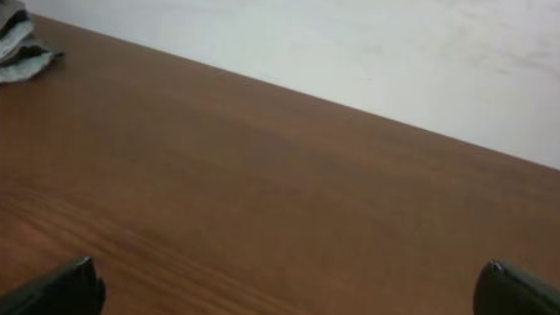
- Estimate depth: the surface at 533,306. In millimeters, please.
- ~75 mm
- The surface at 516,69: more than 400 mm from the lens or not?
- Yep
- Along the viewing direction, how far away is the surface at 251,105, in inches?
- ~22.8 in
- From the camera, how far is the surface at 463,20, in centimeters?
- ~52.6 cm
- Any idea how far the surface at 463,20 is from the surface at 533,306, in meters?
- ~0.535 m
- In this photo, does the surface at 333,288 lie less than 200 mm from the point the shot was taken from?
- Nope
